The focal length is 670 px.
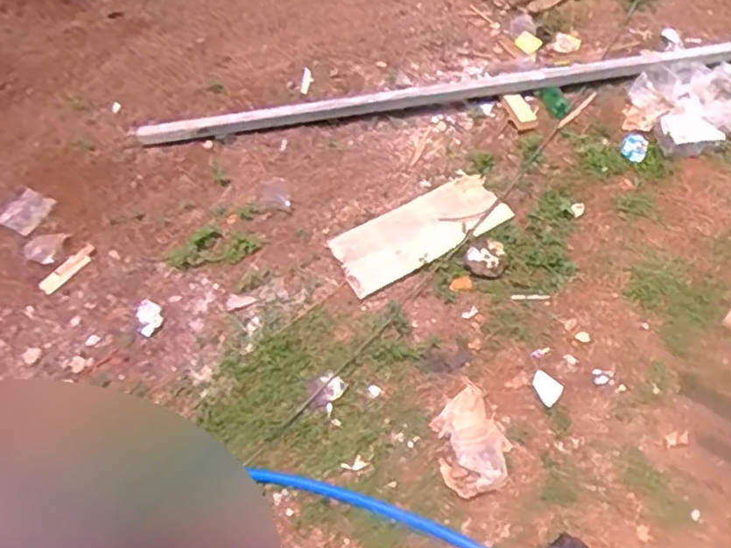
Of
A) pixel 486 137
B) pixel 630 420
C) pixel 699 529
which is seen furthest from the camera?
pixel 486 137

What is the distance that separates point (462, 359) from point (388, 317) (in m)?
0.24

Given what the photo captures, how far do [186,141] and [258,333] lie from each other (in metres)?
0.73

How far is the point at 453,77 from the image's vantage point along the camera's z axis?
226.0 cm

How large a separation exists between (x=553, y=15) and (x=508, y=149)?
69.6cm

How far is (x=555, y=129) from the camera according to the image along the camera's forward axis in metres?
2.03

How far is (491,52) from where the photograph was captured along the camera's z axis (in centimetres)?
228.6

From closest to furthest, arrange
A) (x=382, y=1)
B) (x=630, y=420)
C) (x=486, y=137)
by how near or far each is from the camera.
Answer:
(x=630, y=420) < (x=486, y=137) < (x=382, y=1)

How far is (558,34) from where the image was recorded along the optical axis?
89.85 inches

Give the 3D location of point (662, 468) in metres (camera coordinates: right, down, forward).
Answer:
(0.670, 0.439, 1.430)

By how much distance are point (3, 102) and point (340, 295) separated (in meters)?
1.30

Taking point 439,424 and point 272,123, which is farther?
point 272,123

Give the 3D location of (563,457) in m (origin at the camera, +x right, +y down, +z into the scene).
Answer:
(0.449, 0.414, 1.464)

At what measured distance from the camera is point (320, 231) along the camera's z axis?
1945 millimetres

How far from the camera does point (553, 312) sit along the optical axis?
5.470ft

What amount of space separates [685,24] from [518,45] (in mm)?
585

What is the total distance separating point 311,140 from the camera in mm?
2111

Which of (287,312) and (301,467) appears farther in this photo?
(287,312)

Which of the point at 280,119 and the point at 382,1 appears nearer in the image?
the point at 280,119

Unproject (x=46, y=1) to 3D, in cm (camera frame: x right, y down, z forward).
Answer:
(-106.4, -93.0, 245.8)

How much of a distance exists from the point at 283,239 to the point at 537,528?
40.76 inches

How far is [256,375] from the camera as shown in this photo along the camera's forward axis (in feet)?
5.59

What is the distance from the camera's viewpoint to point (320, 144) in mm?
2107
